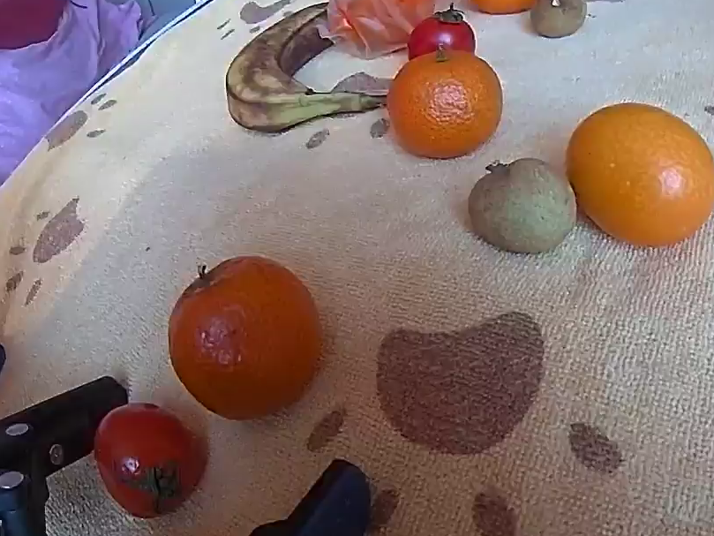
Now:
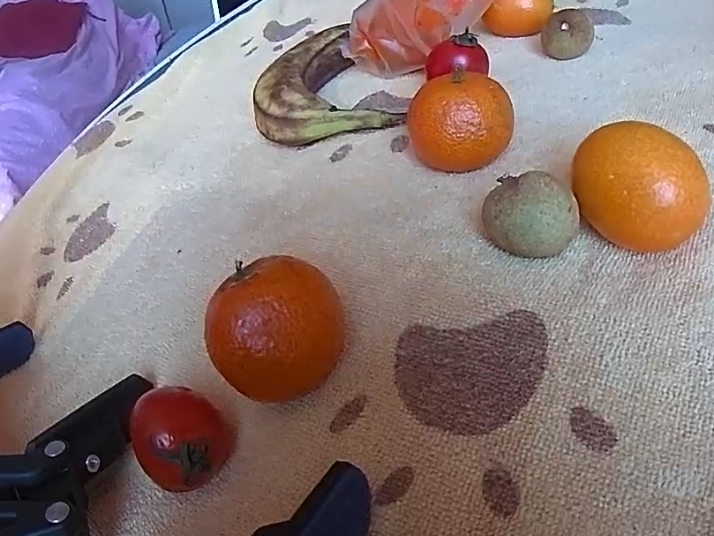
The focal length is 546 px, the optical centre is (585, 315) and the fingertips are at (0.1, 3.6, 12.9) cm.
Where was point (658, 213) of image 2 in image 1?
[665, 205]
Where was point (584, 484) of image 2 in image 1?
[586, 510]
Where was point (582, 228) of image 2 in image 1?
[579, 220]
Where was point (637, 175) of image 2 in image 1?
[641, 164]
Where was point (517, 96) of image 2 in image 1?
[506, 77]
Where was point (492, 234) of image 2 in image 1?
[481, 227]
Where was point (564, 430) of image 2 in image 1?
[563, 450]
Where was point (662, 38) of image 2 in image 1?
[659, 16]
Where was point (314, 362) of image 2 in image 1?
[288, 374]
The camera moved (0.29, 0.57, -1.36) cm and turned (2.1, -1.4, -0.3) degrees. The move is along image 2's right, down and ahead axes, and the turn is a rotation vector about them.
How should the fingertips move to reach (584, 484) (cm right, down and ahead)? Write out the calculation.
Same point in image 1: (586, 510)
Lens distortion: small
With the camera's turn undone = (586, 510) rotated by (-2.1, 1.4, 0.3) degrees = (598, 533)
Parallax in y = 533 - 484 = 49 px
Pixels from centre = 533 - 315 = 218 px
Depth = (focal length * move down - pixels from centre * move ahead) / parallax = (546 * 0.57 - 218 * (-1.36)) / 49 = (311.22 - (-296.48)) / 49 = 607.7 / 49 = 12.4 cm
Right of the camera: about 0.0 cm
Down from the camera: about 4.0 cm
From the fingertips = (right, down, depth) - fingertips = (0.0, 4.0, 12.4) - (0.1, 3.6, 12.9) = (-0.1, 0.4, -0.5) cm
Between the fingers? yes
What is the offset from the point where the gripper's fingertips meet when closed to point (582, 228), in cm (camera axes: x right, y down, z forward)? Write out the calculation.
Same point in image 1: (579, 220)
Lens distortion: small
With the camera's turn undone = (579, 220) rotated by (-2.1, 1.4, 0.3) degrees = (593, 240)
Parallax in y = 240 - 228 = 12 px
Pixels from centre = 240 - 315 = -75 px
Depth = (focal length * move down - pixels from centre * move ahead) / parallax = (546 * 0.57 - (-75) * (-1.36)) / 12 = (311.22 - 102) / 12 = 209.22 / 12 = 17.4 cm
Right of the camera = (x - centre x) * depth / focal length = (582 - 585) * 17.4 / 546 = -0.1 cm
Down from the camera = (y - centre y) * depth / focal length = (228 - 315) * 17.4 / 546 = -2.8 cm
From the fingertips = (right, down, depth) - fingertips = (-0.1, -2.8, 17.4) - (0.1, 3.6, 12.9) = (-0.2, -6.4, 4.5) cm
Between the fingers? no
